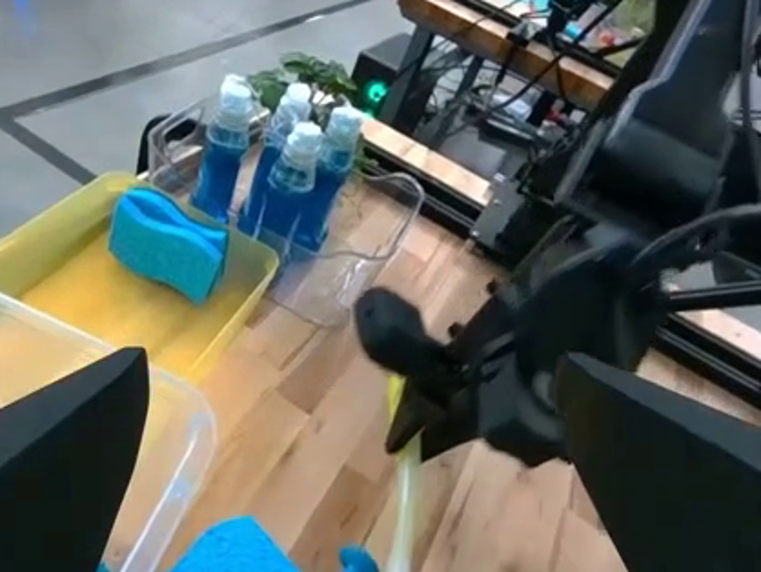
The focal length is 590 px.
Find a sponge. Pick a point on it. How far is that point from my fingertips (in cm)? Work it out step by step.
Where the fingertips would meet: pixel (364, 382), depth ≈ 11.0 cm
Sponge: pixel (170, 248), depth ≈ 53.0 cm
Ahead = object depth - fingertip depth = 53.0 - 11.0 = 42.0 cm
Right of the fingertips ≈ -13.5 cm
Down from the fingertips ≈ -4.6 cm
Straight-line distance = √(ahead² + right² + down²) = √(42.0² + (-13.5)² + (-4.6)²) = 44.4 cm
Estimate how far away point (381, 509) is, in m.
0.459
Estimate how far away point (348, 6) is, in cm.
415.7
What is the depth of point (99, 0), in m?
3.021
